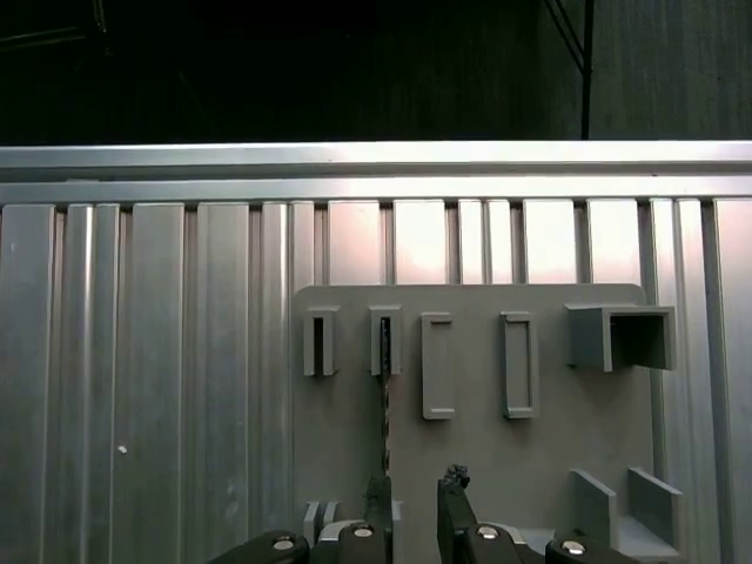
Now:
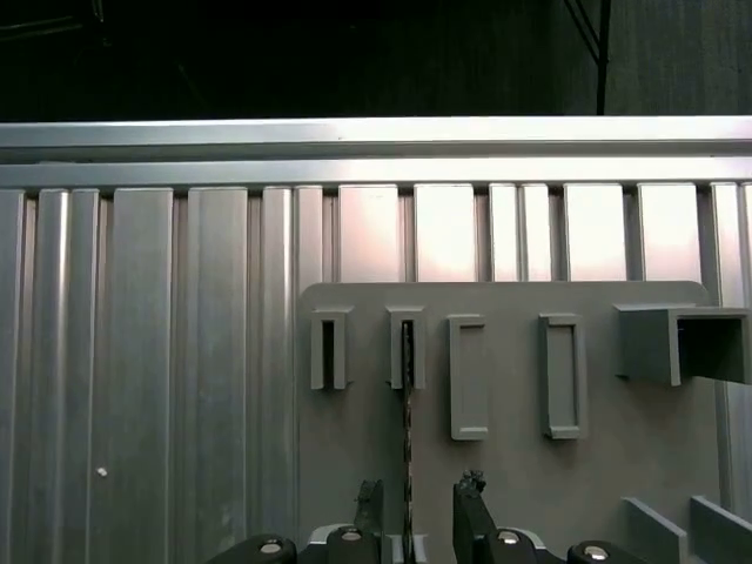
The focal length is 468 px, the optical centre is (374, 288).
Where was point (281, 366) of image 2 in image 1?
[278, 356]
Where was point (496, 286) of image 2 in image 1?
[462, 288]
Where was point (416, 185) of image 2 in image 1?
[395, 200]
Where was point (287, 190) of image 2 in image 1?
[283, 205]
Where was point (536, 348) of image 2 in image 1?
[497, 341]
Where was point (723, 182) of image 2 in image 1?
[660, 198]
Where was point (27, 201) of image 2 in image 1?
[57, 214]
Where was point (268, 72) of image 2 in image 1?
[265, 79]
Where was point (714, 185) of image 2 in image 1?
[653, 200]
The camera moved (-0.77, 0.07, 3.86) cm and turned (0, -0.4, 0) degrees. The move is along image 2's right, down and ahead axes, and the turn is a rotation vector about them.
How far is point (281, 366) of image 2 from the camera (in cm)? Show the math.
Match in image 1: (278, 356)
Lens distortion: small
Corrected for the turn = (278, 356) rotated by (0, 0.4, 0) degrees = (281, 356)
Disparity in y = 356 − 366 = -10 px
Pixels from centre = 356 − 288 = 68 px
Depth = (focal length × move down − pixels from centre × move ahead) ÷ disparity = (468 × 0.07 − 68 × 3.86) ÷ (-10) = (32.76 − 262.48) ÷ (-10) = -229.72 ÷ (-10) = 23.0 cm
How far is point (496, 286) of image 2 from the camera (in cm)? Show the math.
Match in image 1: (462, 288)
Lens distortion: small
Corrected for the turn = (462, 288) rotated by (0, 0.4, 0) degrees = (465, 288)
Disparity in x = 465 − 496 = -31 px
Pixels from centre = 465 − 374 = 91 px
Depth = (focal length × move right − pixels from centre × move ahead) ÷ disparity = (468 × (-0.77) − 91 × 3.86) ÷ (-31) = (-360.36 − 351.26) ÷ (-31) = -711.62 ÷ (-31) = 23.0 cm
